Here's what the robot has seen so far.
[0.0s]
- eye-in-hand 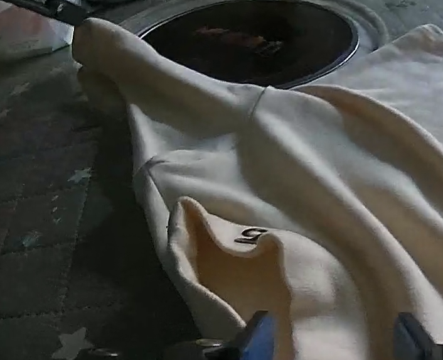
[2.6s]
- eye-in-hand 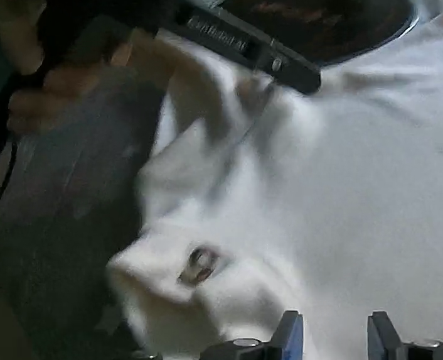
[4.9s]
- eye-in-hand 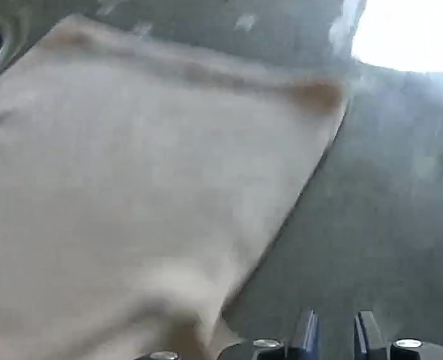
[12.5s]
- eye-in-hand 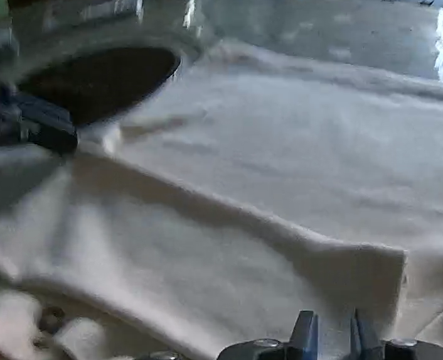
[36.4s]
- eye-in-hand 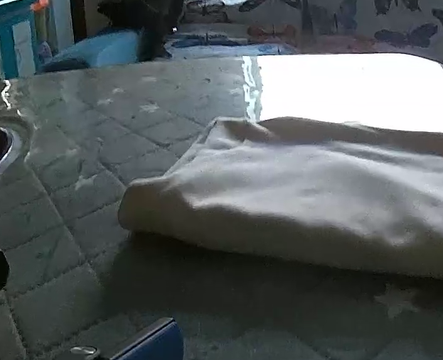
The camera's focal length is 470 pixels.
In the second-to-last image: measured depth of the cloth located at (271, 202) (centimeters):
23.7
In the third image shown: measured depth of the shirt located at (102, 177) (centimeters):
26.7
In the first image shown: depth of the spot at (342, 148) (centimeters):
26.3
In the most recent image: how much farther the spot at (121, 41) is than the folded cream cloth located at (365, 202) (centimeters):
133.1
